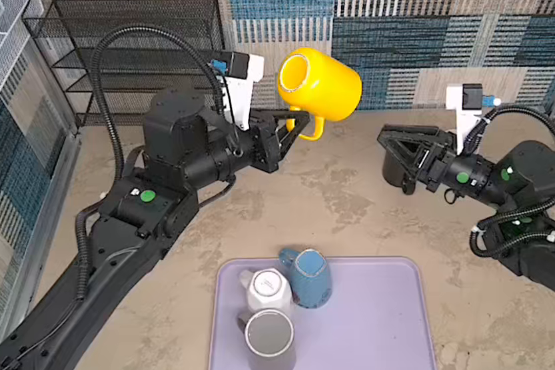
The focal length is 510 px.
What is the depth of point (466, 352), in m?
0.87
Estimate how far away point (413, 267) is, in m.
0.96
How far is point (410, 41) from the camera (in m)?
1.13
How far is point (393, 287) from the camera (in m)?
0.94
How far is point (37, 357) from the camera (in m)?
0.42
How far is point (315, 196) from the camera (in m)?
1.09
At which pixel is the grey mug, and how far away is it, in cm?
(268, 333), 78.0 cm
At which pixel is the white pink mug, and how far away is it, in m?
(268, 287), 0.832 m
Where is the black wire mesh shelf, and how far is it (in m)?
(105, 42), 0.539 m
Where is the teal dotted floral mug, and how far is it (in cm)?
(308, 271), 85.3 cm
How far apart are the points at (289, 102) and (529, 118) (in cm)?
31.8
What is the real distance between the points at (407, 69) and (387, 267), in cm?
48.4
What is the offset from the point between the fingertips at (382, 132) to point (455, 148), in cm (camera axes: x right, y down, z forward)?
8.9, 2.4, -4.9
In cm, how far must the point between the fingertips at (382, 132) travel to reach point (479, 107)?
13.5
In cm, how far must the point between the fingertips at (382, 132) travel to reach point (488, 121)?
14.2
